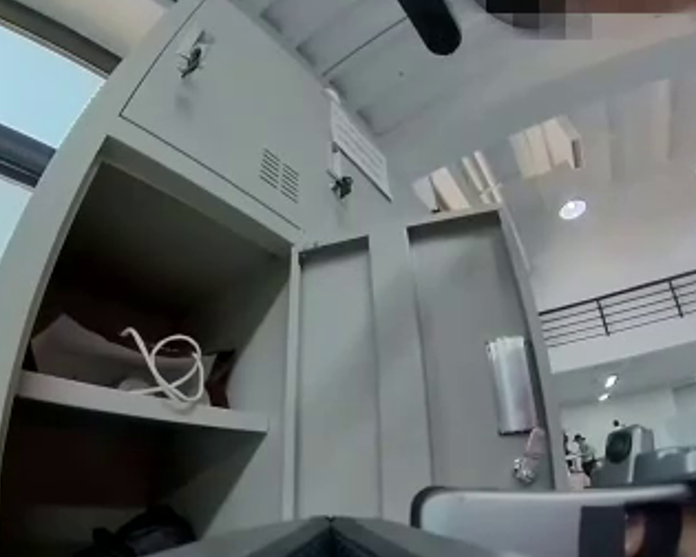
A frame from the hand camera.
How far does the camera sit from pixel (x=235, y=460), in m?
0.358

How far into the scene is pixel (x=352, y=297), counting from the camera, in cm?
37.3

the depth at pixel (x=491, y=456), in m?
0.245

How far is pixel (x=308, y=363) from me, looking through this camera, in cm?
35.4

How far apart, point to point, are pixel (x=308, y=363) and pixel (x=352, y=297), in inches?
3.5

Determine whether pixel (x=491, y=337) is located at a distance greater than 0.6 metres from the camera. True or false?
false

